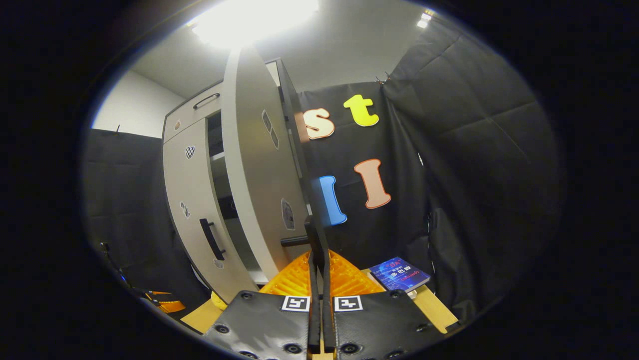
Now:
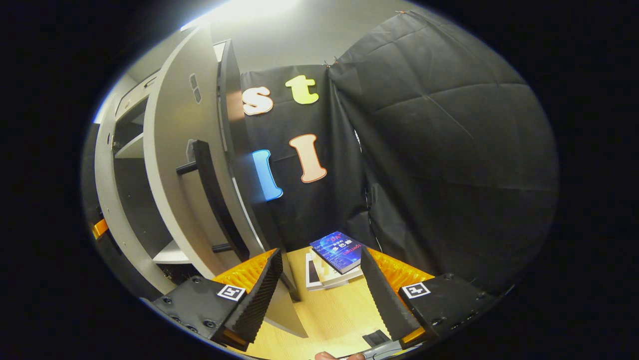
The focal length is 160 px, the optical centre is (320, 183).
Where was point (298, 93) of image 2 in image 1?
[358, 114]
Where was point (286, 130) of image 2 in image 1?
[349, 154]
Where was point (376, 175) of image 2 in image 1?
[439, 200]
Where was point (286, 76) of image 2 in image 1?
[342, 96]
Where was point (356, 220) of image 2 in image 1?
[415, 245]
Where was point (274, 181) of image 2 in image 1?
[339, 207]
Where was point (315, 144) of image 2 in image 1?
[380, 169]
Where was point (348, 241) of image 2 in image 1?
[407, 267]
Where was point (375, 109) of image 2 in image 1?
[437, 132]
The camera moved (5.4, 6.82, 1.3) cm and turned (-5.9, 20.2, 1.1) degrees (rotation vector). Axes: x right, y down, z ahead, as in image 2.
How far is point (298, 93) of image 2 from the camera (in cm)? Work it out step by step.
In image 1: (358, 114)
Lens distortion: too large to triangulate
Estimated depth ≈ 88.9 cm
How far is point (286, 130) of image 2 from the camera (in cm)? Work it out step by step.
In image 1: (349, 154)
Lens distortion: too large to triangulate
Estimated depth ≈ 86.4 cm
